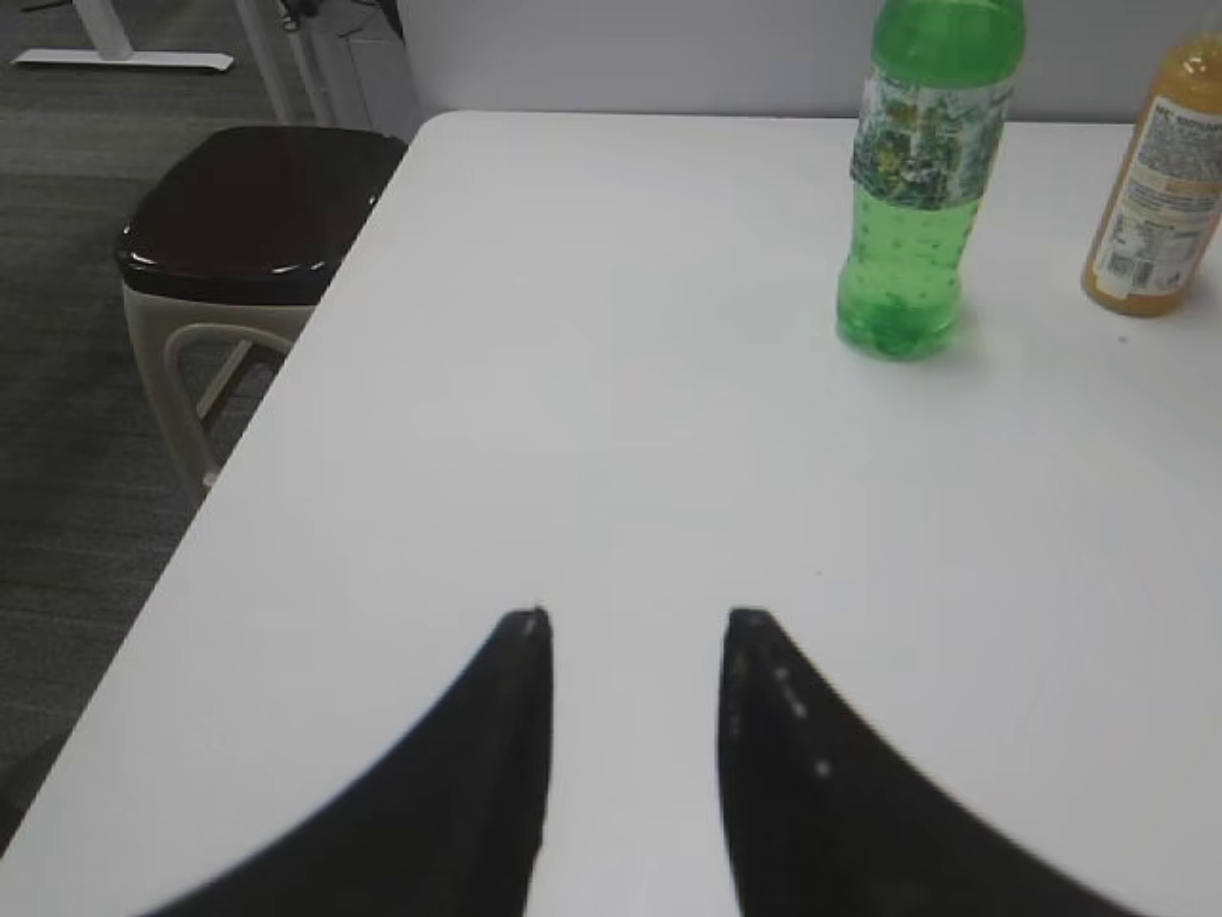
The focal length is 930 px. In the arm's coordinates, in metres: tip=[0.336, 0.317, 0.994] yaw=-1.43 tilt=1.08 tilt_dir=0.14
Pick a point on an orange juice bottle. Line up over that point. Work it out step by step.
Orange juice bottle: at (1161, 182)
Spot straight below the gripper: below the picture
Gap right in the picture ≈ 0.248 m
Gap up in the picture ≈ 0.323 m
Picture right, in the arm's axes = (cos(yaw), sin(yaw)) = (cos(-1.43), sin(-1.43)) = (0.140, -0.990)
Picture up, in the arm's axes = (-sin(yaw), cos(yaw)) = (0.990, 0.140)
Move = gap right × picture right + gap up × picture up = 0.248 × (0.140, -0.990) + 0.323 × (0.990, 0.140) = (0.354, -0.200) m
New position = tip + move = (0.336, 0.317) + (0.354, -0.200) = (0.690, 0.117) m
Length of the move = √(0.354² + (-0.200)²) = 0.407 m
Already lined up (within 0.02 m)? 0.407 ≥ 0.02, so no
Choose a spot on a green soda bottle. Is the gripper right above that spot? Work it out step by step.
Green soda bottle: at (919, 182)
Spot straight below the gripper: below the picture
Gap right in the picture ≈ 0.125 m
Gap up in the picture ≈ 0.292 m
Picture right, in the arm's axes = (cos(yaw), sin(yaw)) = (cos(-1.43), sin(-1.43)) = (0.140, -0.990)
Picture up, in the arm's axes = (-sin(yaw), cos(yaw)) = (0.990, 0.140)
Move = gap right × picture right + gap up × picture up = 0.125 × (0.140, -0.990) + 0.292 × (0.990, 0.140) = (0.307, -0.083) m
New position = tip + move = (0.336, 0.317) + (0.307, -0.083) = (0.643, 0.234) m
Length of the move = √(0.307² + (-0.083)²) = 0.318 m
Lined up (within 0.02 m)? 0.318 ≥ 0.02, so no
